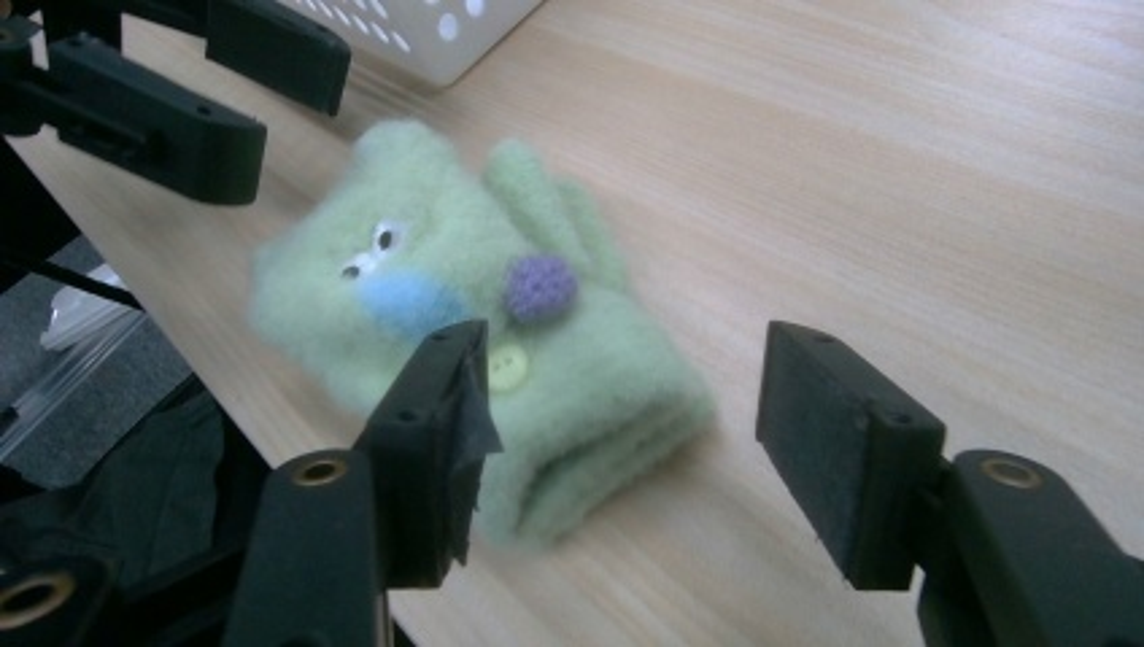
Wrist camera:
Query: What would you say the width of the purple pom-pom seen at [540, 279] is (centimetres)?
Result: 1.5 centimetres
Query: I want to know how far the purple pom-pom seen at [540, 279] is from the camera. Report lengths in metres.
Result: 0.129 metres
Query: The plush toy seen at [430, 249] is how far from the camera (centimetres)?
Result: 13.4 centimetres
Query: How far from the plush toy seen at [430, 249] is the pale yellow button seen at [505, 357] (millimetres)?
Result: 30 millimetres
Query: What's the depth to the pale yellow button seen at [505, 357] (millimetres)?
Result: 131 millimetres
